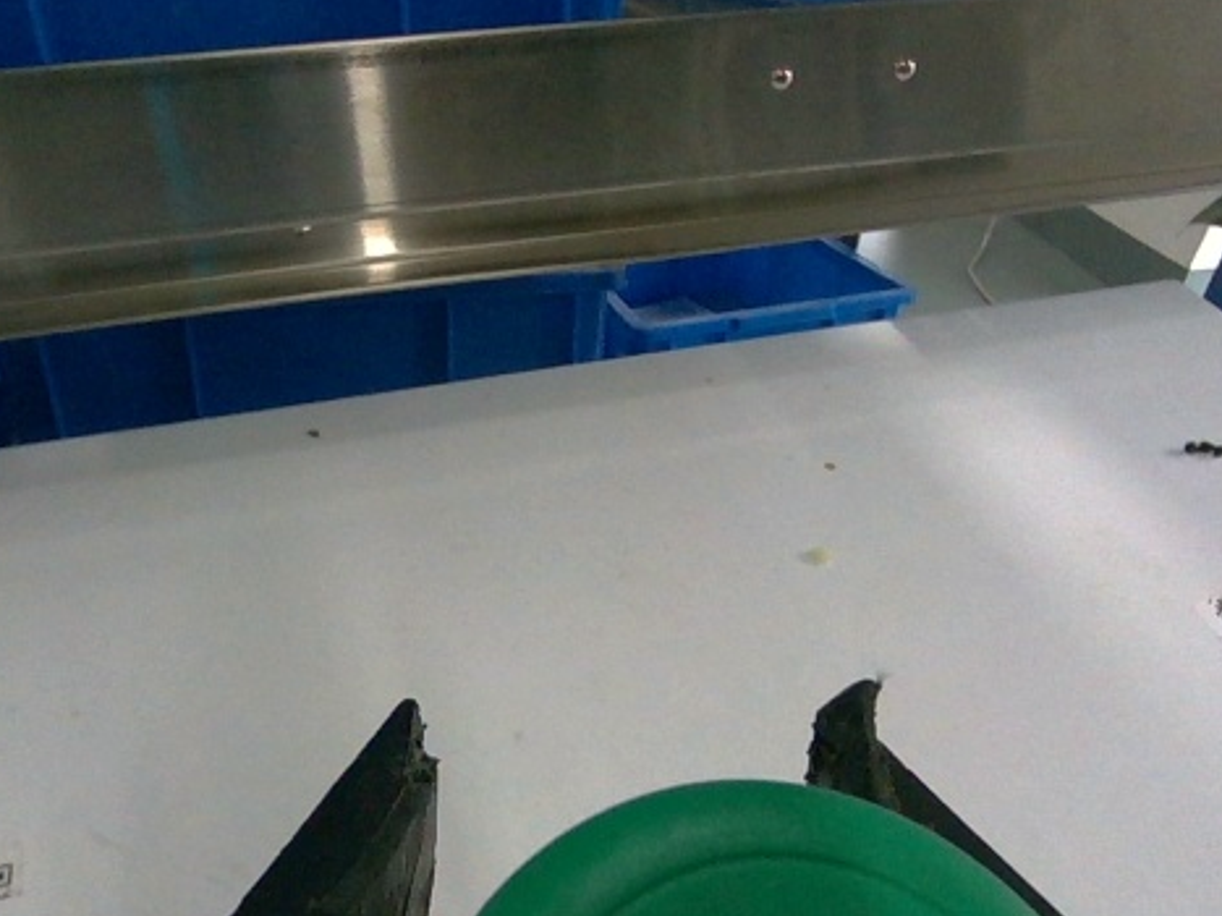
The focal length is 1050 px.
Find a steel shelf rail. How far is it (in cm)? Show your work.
Location: (566, 171)
Edges: (499, 33), (518, 270)
Size in the image = √((518 - 499)² + (270 - 33)²) = 238 px
Real size ≈ 9.6 cm
Depth = focal length × real size / size in the image = 1050 × 9.6 / 238 = 42.4 cm
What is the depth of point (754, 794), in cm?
7.0
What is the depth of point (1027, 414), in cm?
51.6
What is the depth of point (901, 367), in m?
0.545
